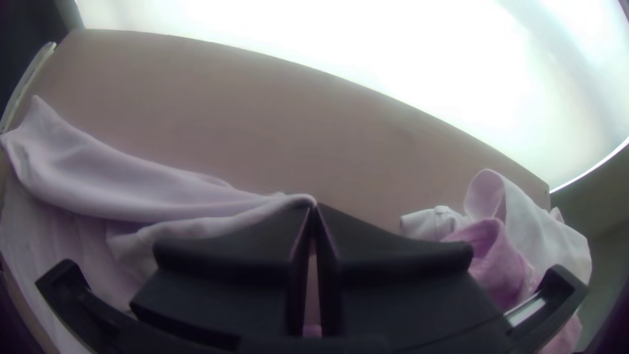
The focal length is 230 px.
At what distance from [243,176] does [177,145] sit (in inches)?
2.87

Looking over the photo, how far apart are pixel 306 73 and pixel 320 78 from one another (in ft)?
0.052

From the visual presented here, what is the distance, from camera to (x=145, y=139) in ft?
0.580

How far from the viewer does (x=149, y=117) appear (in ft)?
0.616

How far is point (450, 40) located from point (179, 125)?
0.406 m

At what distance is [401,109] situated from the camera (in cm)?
22.5

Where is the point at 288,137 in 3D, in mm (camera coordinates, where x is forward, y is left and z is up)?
(196, 23, 11)

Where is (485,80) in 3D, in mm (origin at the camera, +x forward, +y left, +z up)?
(316, -319, 131)

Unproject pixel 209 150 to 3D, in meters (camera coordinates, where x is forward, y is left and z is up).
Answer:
(0.182, 0.092, 0.000)

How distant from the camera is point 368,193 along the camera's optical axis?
182mm

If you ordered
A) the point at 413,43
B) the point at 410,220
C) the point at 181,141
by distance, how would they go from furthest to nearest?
the point at 413,43
the point at 181,141
the point at 410,220

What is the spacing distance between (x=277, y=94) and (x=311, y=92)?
0.112 ft

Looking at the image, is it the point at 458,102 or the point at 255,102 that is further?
the point at 458,102

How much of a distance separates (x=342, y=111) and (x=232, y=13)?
23.3 centimetres

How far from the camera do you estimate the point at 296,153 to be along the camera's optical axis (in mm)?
191

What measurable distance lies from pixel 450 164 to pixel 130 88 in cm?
38.1

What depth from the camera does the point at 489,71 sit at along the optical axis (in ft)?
0.989

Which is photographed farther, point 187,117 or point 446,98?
point 446,98

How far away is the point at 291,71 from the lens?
0.230 meters

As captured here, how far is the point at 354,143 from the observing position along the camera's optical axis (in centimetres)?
20.1

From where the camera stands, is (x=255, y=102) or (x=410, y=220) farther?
(x=255, y=102)

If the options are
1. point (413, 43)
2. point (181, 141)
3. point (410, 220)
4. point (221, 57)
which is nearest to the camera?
point (410, 220)

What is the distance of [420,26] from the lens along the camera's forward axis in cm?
29.6
